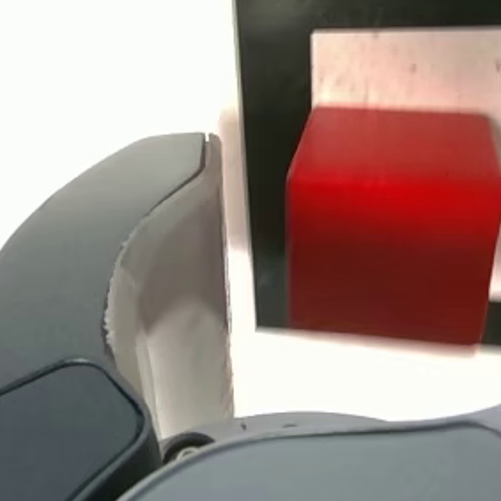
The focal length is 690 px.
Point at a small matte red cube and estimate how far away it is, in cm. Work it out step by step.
Location: (393, 192)
Endpoints: (288, 212), (498, 231)
Apparent size = sqrt((498 - 288)^2 + (231 - 212)^2) = 211 px
True size: about 3.8 cm
Depth = focal length * true size / apparent size = 690 * 3.8 / 211 = 12.4 cm
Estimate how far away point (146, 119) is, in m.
0.183
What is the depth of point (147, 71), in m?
0.176
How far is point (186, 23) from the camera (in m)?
0.168
